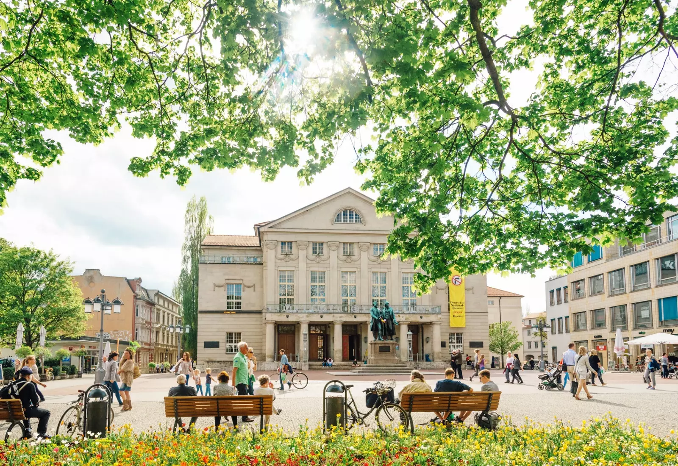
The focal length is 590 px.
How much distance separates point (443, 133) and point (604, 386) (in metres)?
18.7

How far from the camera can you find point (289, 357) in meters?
53.7

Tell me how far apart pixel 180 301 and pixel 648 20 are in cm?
5419

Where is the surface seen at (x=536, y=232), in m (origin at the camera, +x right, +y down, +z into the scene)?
(4.03, -0.01, 11.97)

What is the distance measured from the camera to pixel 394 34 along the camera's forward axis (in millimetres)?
7707

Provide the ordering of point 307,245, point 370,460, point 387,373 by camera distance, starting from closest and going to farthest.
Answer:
point 370,460
point 387,373
point 307,245

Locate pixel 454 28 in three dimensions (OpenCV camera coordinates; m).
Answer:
(1.79, -3.18, 9.09)

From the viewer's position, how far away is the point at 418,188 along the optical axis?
11750mm

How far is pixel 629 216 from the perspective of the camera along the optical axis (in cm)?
1084

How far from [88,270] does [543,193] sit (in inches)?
2690

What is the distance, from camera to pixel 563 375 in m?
24.8

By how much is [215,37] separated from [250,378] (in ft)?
29.3

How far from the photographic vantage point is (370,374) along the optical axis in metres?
37.4

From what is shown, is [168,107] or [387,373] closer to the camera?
[168,107]

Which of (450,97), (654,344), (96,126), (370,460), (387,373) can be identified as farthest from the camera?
(654,344)

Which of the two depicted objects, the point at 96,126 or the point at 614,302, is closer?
the point at 96,126

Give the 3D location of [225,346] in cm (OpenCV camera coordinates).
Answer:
(-1055, 1051, 5428)

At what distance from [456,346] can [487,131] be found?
4799 centimetres

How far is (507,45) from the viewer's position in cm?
1161

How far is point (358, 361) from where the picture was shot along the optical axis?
176 feet

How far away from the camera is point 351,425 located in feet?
33.3

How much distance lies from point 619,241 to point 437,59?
520cm

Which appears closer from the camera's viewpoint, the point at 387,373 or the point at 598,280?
the point at 387,373
